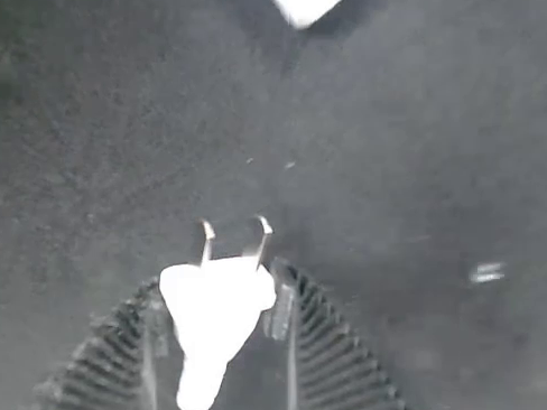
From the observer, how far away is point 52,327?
0.136m

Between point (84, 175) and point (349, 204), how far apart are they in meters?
0.070

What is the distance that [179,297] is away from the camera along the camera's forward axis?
0.114 m

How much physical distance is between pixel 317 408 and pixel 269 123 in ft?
0.237

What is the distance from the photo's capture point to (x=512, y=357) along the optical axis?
0.162m

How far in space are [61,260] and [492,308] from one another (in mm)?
126

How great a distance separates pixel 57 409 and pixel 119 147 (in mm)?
66

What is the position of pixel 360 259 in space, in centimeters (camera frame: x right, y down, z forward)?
(2.5, 1.6, 14.6)

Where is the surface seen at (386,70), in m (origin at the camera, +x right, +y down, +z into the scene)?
(0.029, -0.035, 0.133)

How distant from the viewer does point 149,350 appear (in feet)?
0.322

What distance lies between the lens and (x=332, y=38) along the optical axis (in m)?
0.129

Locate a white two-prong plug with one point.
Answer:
(212,309)

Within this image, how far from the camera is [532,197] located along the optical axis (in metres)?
0.149

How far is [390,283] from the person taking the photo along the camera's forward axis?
14.9 centimetres

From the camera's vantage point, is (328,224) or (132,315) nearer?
(132,315)

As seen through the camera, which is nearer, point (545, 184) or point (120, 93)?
point (120, 93)

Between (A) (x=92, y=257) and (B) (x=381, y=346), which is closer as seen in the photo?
(A) (x=92, y=257)

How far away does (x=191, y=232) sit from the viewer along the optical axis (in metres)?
0.136
